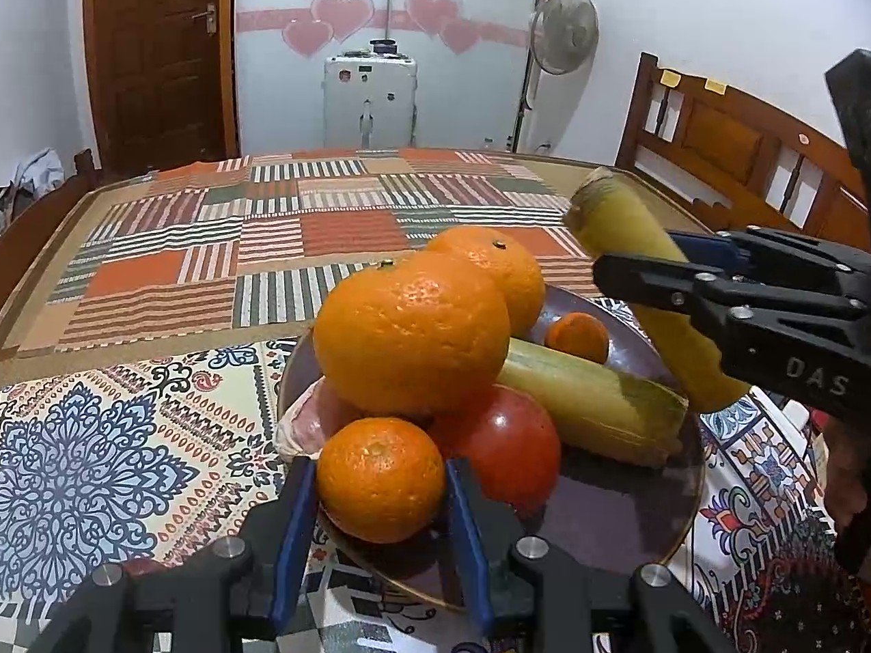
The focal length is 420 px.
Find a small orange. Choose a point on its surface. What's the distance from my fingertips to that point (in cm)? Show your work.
Where the fingertips would meet: pixel (384, 470), depth ≈ 13.1 cm
Small orange: pixel (381, 470), depth ≈ 10.4 cm
Forward = object depth − fingertip depth = 10.4 − 13.1 = -2.7 cm
Right of the fingertips ≈ -0.1 cm
Down from the fingertips ≈ -0.7 cm
Straight-line distance = √(forward² + right² + down²) = √((-2.7)² + (-0.1)² + (-0.7)²) = 2.8 cm
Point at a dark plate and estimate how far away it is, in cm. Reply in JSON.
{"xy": [620, 517], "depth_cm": 14.1}
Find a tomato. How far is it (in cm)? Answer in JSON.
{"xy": [506, 437], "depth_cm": 12.4}
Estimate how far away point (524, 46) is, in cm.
160.5
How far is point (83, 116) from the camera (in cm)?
170.2
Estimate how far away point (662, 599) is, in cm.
5.6
